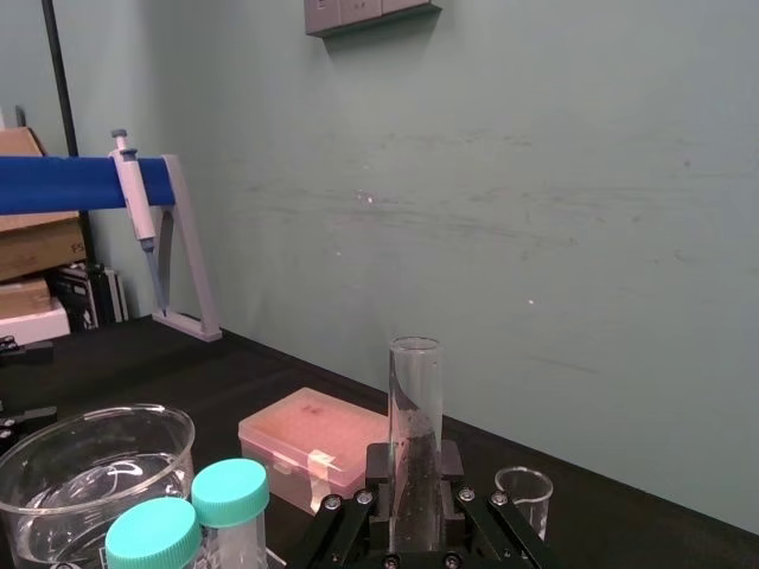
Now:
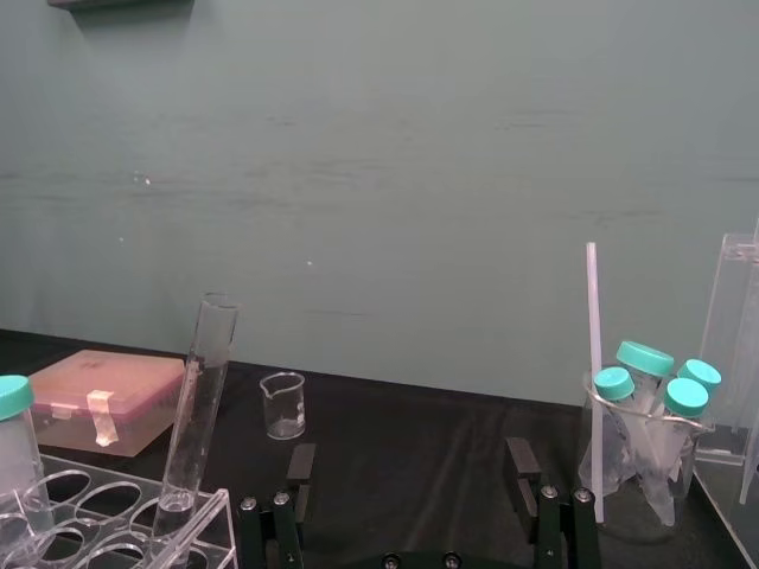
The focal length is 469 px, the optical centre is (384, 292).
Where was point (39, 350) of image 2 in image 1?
[265, 365]
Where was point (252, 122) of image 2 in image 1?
[485, 142]
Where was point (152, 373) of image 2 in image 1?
[370, 436]
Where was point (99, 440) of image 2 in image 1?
[312, 504]
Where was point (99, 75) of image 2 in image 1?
[339, 95]
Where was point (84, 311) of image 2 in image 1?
[298, 316]
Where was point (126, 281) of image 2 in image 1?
[337, 294]
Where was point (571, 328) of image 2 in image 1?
out of view
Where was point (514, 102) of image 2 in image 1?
out of view
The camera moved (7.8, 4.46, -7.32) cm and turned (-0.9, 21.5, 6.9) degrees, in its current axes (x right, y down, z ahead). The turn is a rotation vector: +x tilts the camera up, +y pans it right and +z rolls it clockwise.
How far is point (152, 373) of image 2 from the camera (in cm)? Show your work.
Match in image 1: (370, 436)
Lens distortion: small
Corrected for the turn = (370, 436) rotated by (0.9, -21.5, -6.9) degrees = (203, 451)
Parallax in y = 451 - 373 = 78 px
Pixels from centre = 451 - 292 = 159 px
Depth = (focal length × move down - pixels from centre × move ahead) / parallax = (469 × 4.46 - 159 × (-7.32)) / 78 = (2091.74 - (-1163.88)) / 78 = 3255.62 / 78 = 41.7 cm
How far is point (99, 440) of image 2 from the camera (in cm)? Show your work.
Match in image 1: (312, 504)
Lens distortion: small
Corrected for the turn = (312, 504) rotated by (0.9, -21.5, -6.9) degrees = (144, 541)
Parallax in y = 541 - 440 = 101 px
Pixels from centre = 541 - 292 = 249 px
Depth = (focal length × move down - pixels from centre × move ahead) / parallax = (469 × 4.46 - 249 × (-7.32)) / 101 = (2091.74 - (-1822.68)) / 101 = 3914.42 / 101 = 38.8 cm
